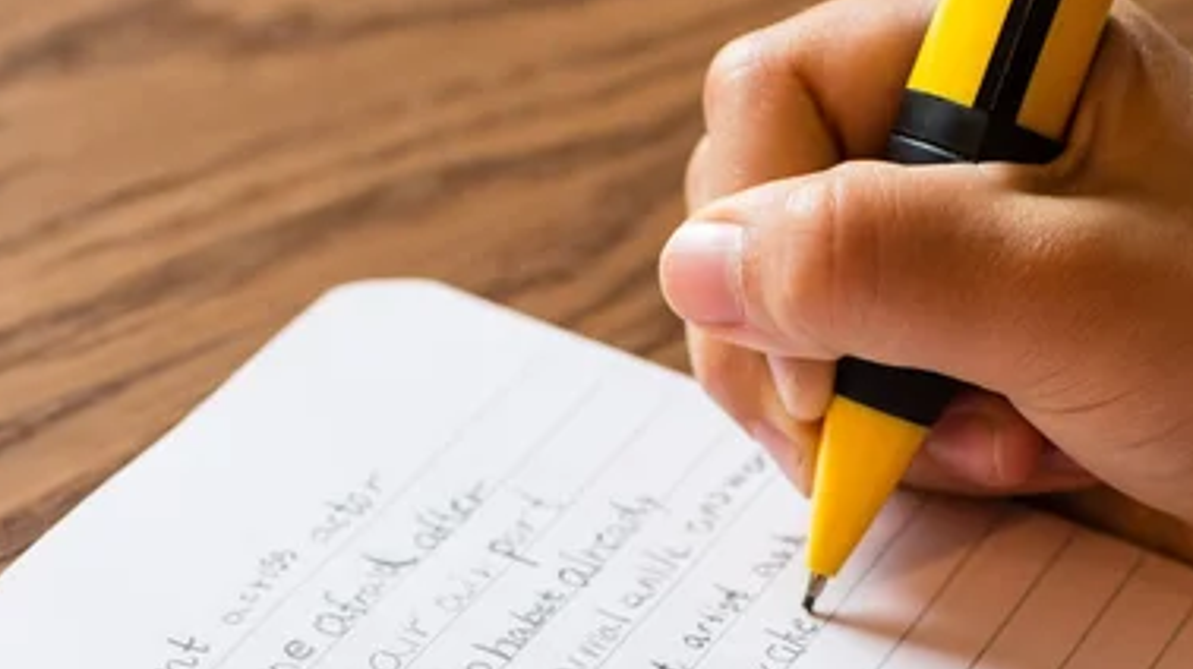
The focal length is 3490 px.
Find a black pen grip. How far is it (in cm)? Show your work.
Position in the image: (894, 389)
Opposite edges: (834, 377), (951, 399)
Apparent size = √((951 − 834)² + (399 − 377)²) = 119 px
Physical size ≈ 1.2 cm
Depth = focal length × physical size / apparent size = 3490 × 1.2 / 119 = 35.2 cm
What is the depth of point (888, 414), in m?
0.353
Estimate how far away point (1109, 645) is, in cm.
35.1
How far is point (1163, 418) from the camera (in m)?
0.348
